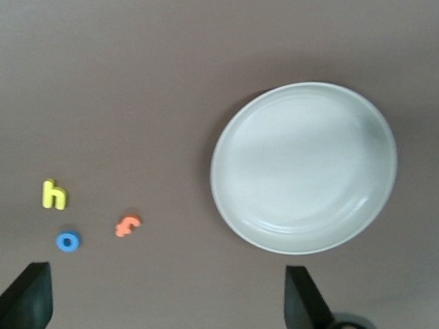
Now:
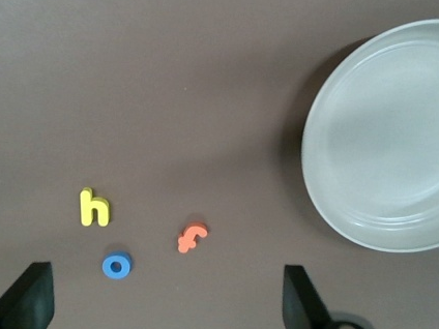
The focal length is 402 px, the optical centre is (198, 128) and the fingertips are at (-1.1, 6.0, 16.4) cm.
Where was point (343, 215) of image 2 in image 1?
[244, 221]
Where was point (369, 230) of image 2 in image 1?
[264, 234]
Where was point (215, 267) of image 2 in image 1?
[145, 250]
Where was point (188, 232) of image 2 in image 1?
[125, 221]
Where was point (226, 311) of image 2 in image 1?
[150, 286]
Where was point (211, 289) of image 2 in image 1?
[140, 267]
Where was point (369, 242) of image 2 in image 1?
[263, 244]
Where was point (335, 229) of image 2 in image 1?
[236, 231]
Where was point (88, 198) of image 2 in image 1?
[50, 186]
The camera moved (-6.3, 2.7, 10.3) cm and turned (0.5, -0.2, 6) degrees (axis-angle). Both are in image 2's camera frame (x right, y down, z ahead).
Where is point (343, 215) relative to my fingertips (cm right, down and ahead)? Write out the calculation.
Same point in image 1: (244, 221)
Lens distortion: small
Corrected for the turn = (244, 221) rotated by (-0.5, 0.2, -6) degrees = (255, 219)
Disparity in x = 255 − 343 = -88 px
Pixels from centre = 255 − 198 = 57 px
Depth = (focal length × move right − pixels from centre × move ahead) / disparity = (402 × (-6.3) − 57 × 10.3) / (-88) = (-2532.6 − 587.1) / (-88) = -3119.7 / (-88) = 35.5 cm
Right of the camera = (x − centre x) × depth / focal length = (343 − 198) × 35.5 / 402 = 12.8 cm
Down from the camera = (y − centre y) × depth / focal length = (215 − 128) × 35.5 / 402 = 7.7 cm
From the fingertips = (right, down, depth) − fingertips = (12.8, 7.7, 35.5) − (-1.1, 6.0, 16.4) = (13.9, 1.7, 19.1) cm
Between the fingers? no
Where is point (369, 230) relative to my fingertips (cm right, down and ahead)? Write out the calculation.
Same point in image 1: (264, 234)
Lens distortion: small
Corrected for the turn = (264, 234) rotated by (-0.5, 0.2, -6) degrees = (277, 230)
Disparity in x = 277 − 369 = -92 px
Pixels from centre = 277 − 198 = 79 px
Depth = (focal length × move right − pixels from centre × move ahead) / disparity = (402 × (-6.3) − 79 × 10.3) / (-92) = (-2532.6 − 813.7) / (-92) = -3346.3 / (-92) = 36.4 cm
Right of the camera ≈ 15.6 cm
Down from the camera ≈ 9.2 cm
From the fingertips = (right, down, depth) − fingertips = (15.6, 9.2, 36.4) − (-1.1, 6.0, 16.4) = (16.7, 3.2, 20.0) cm
Between the fingers? no
